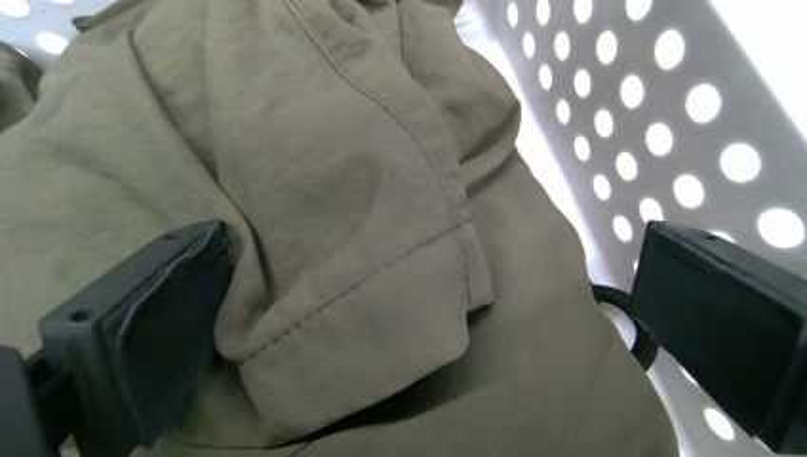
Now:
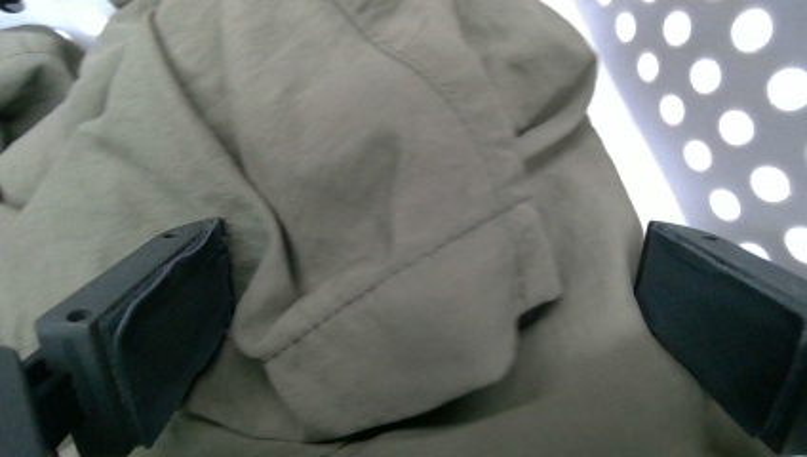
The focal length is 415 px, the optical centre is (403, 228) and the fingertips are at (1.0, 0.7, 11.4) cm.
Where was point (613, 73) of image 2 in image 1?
[535, 115]
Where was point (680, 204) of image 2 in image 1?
[589, 228]
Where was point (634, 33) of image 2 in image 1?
[551, 83]
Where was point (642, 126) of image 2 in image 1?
[559, 160]
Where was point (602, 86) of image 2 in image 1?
[525, 125]
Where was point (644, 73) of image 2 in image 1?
[560, 115]
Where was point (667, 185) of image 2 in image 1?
[578, 210]
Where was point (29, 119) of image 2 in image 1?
out of view
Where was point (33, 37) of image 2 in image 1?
out of view
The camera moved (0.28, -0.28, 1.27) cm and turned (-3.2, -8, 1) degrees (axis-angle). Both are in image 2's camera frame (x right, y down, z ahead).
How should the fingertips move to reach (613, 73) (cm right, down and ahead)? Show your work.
In image 1: (535, 115)
Lens distortion: small
With the camera's turn undone = (535, 115) rotated by (3.2, 8, -1) degrees = (603, 79)
Shift in x = 603 − 613 = -10 px
Pixels from centre = 603 − 403 = 200 px
Depth = (focal length × move right − pixels from centre × move ahead) ÷ shift = (415 × 0.28 − 200 × 1.27) ÷ (-10) = (116.2 − 254) ÷ (-10) = -137.8 ÷ (-10) = 13.8 cm
Right of the camera = (x − centre x) × depth ÷ focal length = (613 − 403) × 13.8 ÷ 415 = 7.0 cm
Down from the camera = (y − centre y) × depth ÷ focal length = (73 − 228) × 13.8 ÷ 415 = -5.2 cm
From the fingertips = (right, down, depth) − fingertips = (7.0, -5.2, 13.8) − (1.0, 0.7, 11.4) = (6.0, -5.9, 2.4) cm
Would the fingertips close on that exact spot? no
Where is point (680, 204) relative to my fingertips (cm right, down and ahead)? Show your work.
In image 1: (589, 228)
Lens distortion: small, but the point shifts too little to triangulate reliably
Depth by eye ≈ 12.4 cm
Right of the camera = (x − centre x) × depth ÷ focal length = (680 − 403) × 12.4 ÷ 415 = 8.3 cm
Down from the camera = (y − centre y) × depth ÷ focal length = (204 − 228) × 12.4 ÷ 415 = -0.7 cm
From the fingertips = (right, down, depth) − fingertips = (8.3, -0.7, 12.4) − (1.0, 0.7, 11.4) = (7.3, -1.4, 1.0) cm
Would the fingertips close on that exact spot? no
